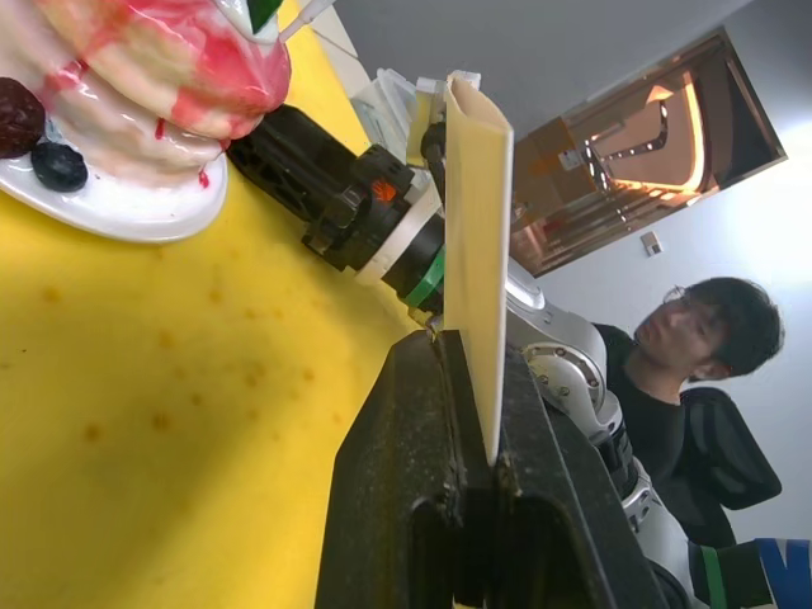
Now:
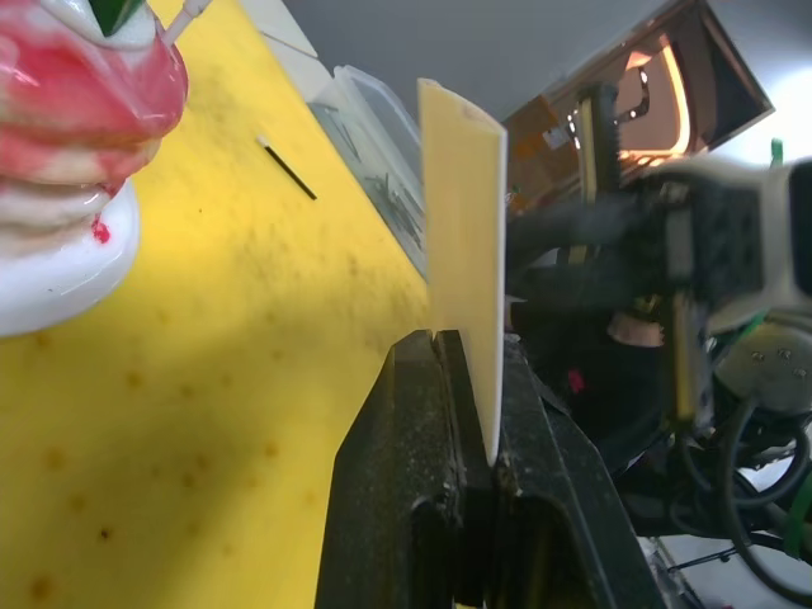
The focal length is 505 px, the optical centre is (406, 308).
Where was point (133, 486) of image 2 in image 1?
[215, 373]
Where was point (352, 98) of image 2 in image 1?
[390, 98]
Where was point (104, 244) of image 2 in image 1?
[205, 188]
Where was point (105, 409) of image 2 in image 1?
[198, 313]
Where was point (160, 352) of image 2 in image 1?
[234, 280]
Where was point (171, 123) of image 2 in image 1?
[280, 101]
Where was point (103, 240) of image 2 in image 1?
[204, 185]
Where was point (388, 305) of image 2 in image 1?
hidden
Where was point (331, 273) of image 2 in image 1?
hidden
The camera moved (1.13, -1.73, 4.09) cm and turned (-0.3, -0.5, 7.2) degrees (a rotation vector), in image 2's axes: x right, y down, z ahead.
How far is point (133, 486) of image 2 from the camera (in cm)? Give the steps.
Same point in image 1: (215, 373)
Lens distortion: small
With the camera's turn undone = (215, 373) rotated by (0.3, 0.5, -7.2) degrees = (230, 393)
Parallax in x = 230 - 133 = 97 px
Pixels from centre = 230 - 406 = -176 px
Depth = (focal length * move right - pixels from centre * move ahead) / parallax = (505 * 1.13 - (-176) * 4.09) / 97 = (570.65 - (-719.84)) / 97 = 1290.49 / 97 = 13.3 cm
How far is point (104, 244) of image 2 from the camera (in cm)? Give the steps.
Same point in image 1: (205, 188)
Lens distortion: small
With the camera's turn undone = (205, 188) rotated by (0.3, 0.5, -7.2) degrees = (196, 211)
Parallax in x = 196 - 104 = 92 px
Pixels from centre = 196 - 406 = -210 px
Depth = (focal length * move right - pixels from centre * move ahead) / parallax = (505 * 1.13 - (-210) * 4.09) / 92 = (570.65 - (-858.9)) / 92 = 1429.55 / 92 = 15.5 cm
